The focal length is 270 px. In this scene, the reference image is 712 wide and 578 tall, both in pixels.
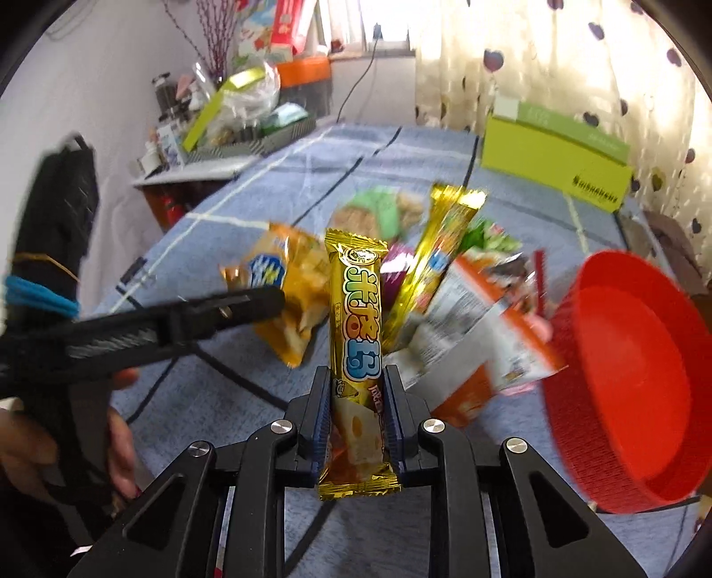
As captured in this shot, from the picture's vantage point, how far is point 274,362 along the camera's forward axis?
0.611 ft

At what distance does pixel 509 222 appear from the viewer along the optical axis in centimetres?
26.9

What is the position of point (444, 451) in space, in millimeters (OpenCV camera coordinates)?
(25, 41, 65)

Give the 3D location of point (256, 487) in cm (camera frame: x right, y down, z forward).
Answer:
(-2.4, 4.4, 5.2)

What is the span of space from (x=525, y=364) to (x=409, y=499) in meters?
0.096

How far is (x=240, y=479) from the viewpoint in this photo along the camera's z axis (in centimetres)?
5.3

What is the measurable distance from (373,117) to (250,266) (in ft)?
2.630

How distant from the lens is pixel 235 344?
19.9cm

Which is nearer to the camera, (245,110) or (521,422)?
(521,422)

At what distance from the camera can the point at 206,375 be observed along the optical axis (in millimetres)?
181

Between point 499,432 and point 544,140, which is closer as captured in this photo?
point 499,432

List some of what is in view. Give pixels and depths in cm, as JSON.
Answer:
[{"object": "gold bar", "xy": [356, 337], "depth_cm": 11.7}]

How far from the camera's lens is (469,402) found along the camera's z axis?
4.40 inches

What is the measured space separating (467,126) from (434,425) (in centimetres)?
79.1

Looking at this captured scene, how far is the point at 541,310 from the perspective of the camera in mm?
174

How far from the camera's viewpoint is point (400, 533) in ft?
0.351

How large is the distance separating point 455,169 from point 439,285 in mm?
310

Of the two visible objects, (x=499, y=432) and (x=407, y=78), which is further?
(x=407, y=78)
